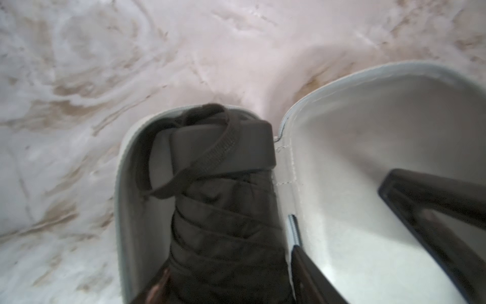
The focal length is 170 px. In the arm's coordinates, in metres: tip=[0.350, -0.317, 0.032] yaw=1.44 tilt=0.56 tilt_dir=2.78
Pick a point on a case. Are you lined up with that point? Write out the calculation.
Case: at (343, 222)
Where the gripper would land: (236, 241)
Offset right in the image ≈ 0.076 m
Offset up in the image ≈ 0.009 m
Image right, in the arm's axes = (cos(yaw), sin(yaw)) = (cos(1.44), sin(1.44)) = (0.130, 0.991)
Image up, in the arm's axes = (-sin(yaw), cos(yaw)) = (-0.991, 0.130)
Move = offset right × image right + offset up × image up = 0.076 × (0.130, 0.991) + 0.009 × (-0.991, 0.130) = (0.001, 0.076) m
New position = tip + move = (0.350, -0.317) + (0.001, 0.076) = (0.351, -0.241) m
Length of the move = √(0.001² + 0.076²) = 0.076 m
Lined up (within 0.02 m)? 0.076 ≥ 0.02, so no
